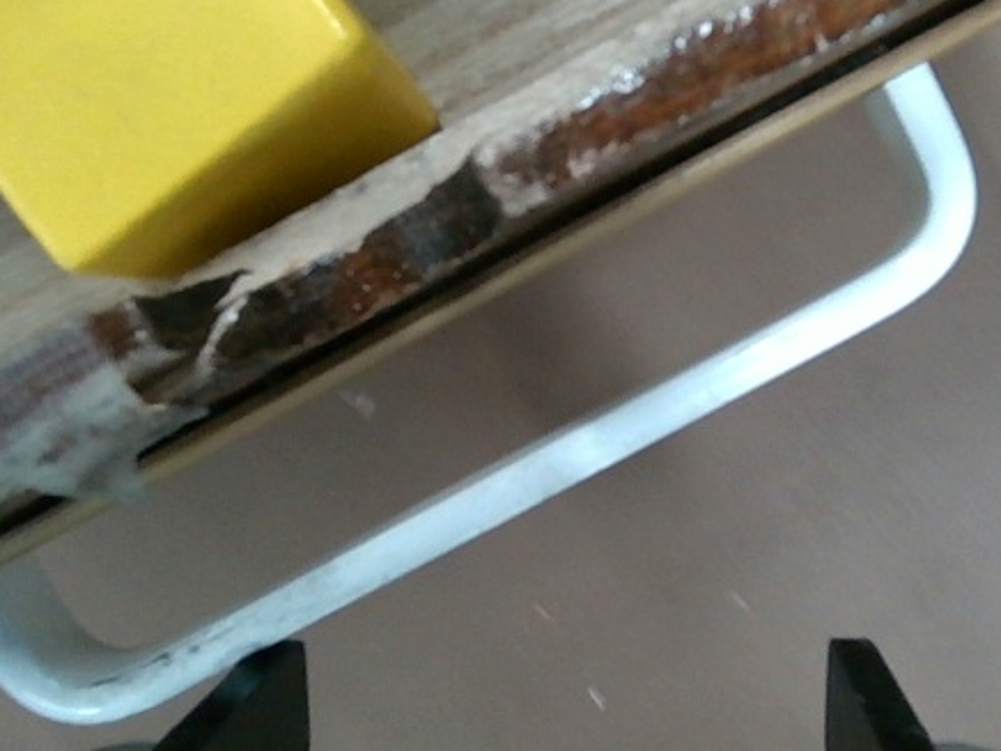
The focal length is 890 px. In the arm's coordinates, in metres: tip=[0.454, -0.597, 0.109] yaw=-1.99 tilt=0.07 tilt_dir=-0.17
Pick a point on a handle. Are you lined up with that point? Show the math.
Handle: pixel (74, 678)
Where the gripper would land: (595, 541)
Error right in the picture ≈ -0.096 m
Error up in the picture ≈ 0.000 m
Picture right, in the arm's axes = (cos(yaw), sin(yaw)) = (cos(-1.99), sin(-1.99)) = (-0.407, -0.913)
Picture up, in the arm's axes = (-sin(yaw), cos(yaw)) = (0.913, -0.407)
Move = error right × picture right + error up × picture up = -0.096 × (-0.407, -0.913) + 0.000 × (0.913, -0.407) = (0.039, 0.088) m
Goal = tip + move = (0.454, -0.597) + (0.039, 0.088) = (0.493, -0.509) m
Distance to move = √(0.039² + 0.088²) = 0.096 m
Lined up (within 0.02 m)? 0.096 ≥ 0.02, so no
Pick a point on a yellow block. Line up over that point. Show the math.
Yellow block: pixel (104, 12)
Where the gripper would land: (595, 541)
Error right in the picture ≈ -0.055 m
Error up in the picture ≈ 0.108 m
Picture right, in the arm's axes = (cos(yaw), sin(yaw)) = (cos(-1.99), sin(-1.99)) = (-0.407, -0.913)
Picture up, in the arm's axes = (-sin(yaw), cos(yaw)) = (0.913, -0.407)
Move = error right × picture right + error up × picture up = -0.055 × (-0.407, -0.913) + 0.108 × (0.913, -0.407) = (0.121, 0.006) m
Goal = tip + move = (0.454, -0.597) + (0.121, 0.006) = (0.575, -0.591) m
Distance to move = √(0.121² + 0.006²) = 0.121 m
Lined up before moving (within 0.02 m)? 0.121 ≥ 0.02, so no
